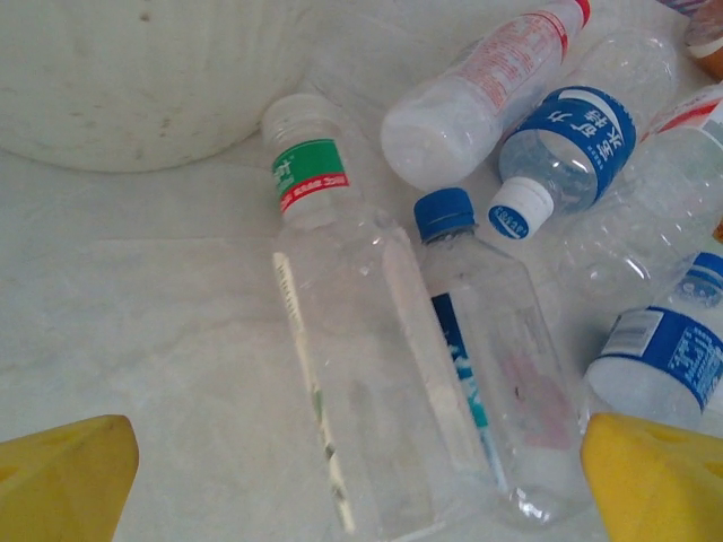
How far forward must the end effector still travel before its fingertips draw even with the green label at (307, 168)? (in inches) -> 5.5 inches from the fingertips.
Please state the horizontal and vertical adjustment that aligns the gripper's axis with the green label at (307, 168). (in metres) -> The sideways and vertical offset from the gripper's axis to the green label at (307, 168) is 0.023 metres to the left and 0.025 metres up.
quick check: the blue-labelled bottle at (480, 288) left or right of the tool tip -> right
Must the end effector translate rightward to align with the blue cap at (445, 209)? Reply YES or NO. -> YES
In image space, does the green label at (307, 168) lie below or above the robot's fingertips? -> In the photo, the green label at (307, 168) is above the robot's fingertips.
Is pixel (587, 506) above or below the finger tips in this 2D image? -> In the 2D image, pixel (587, 506) is below the finger tips.
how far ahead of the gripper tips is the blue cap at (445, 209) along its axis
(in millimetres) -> Around 149 millimetres forward.
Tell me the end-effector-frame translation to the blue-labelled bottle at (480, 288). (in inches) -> You'd move 2.3 inches to the right, 1.0 inches down and 4.6 inches forward.
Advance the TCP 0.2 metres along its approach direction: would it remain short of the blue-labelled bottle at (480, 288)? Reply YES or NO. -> NO
